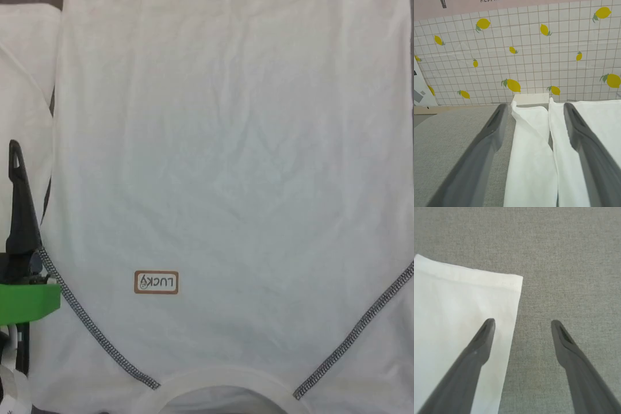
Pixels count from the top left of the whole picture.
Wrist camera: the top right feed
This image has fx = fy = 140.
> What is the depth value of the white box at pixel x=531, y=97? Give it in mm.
Roughly 863 mm.
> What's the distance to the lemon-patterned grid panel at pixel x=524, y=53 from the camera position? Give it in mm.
Roughly 779 mm.
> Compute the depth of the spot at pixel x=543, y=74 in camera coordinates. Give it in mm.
Roughly 825 mm.
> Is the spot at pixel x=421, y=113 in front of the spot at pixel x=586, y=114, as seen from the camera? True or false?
False.
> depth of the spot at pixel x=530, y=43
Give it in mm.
Roughly 747 mm.
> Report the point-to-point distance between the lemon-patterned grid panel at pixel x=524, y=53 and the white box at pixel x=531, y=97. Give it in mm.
Roughly 260 mm.
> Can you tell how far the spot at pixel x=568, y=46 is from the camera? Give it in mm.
Roughly 722 mm.
